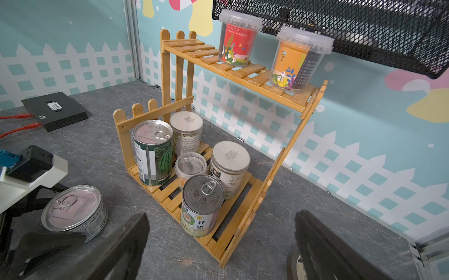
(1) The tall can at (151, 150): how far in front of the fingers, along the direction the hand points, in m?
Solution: approx. 0.191 metres
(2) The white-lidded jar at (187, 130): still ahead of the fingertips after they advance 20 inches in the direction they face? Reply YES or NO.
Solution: NO
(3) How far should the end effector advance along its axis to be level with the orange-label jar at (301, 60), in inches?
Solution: approx. 5.9 inches
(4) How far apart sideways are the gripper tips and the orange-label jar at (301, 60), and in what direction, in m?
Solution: right by 0.097 metres
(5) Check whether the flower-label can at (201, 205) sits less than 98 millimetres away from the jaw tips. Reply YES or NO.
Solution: NO
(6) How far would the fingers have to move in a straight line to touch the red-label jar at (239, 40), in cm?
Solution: approx. 24.1 centimetres
